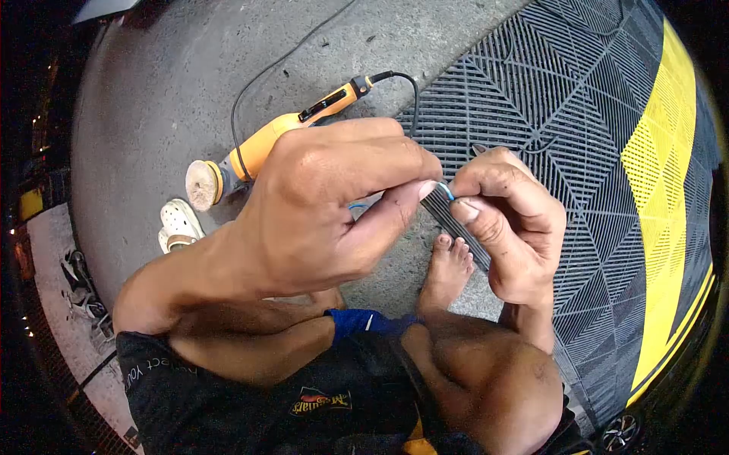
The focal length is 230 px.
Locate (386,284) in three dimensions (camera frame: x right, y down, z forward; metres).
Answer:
(0.036, 0.135, 0.496)

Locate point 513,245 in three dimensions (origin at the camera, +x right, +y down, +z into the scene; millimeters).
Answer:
(80, 13, 113)

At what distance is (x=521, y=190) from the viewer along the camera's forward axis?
100 mm

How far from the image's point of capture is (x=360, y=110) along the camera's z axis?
15.83 inches

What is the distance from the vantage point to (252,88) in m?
0.418

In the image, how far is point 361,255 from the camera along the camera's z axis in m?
0.103

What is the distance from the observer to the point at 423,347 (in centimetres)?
27.8

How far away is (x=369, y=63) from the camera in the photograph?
37.2 cm

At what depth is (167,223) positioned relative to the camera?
499 millimetres

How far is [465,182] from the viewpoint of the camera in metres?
0.112

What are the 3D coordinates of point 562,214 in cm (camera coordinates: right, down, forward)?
(11.4, -0.4, 10.4)

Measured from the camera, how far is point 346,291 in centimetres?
52.3

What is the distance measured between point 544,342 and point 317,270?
0.273m

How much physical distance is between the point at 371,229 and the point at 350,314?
1.180 feet
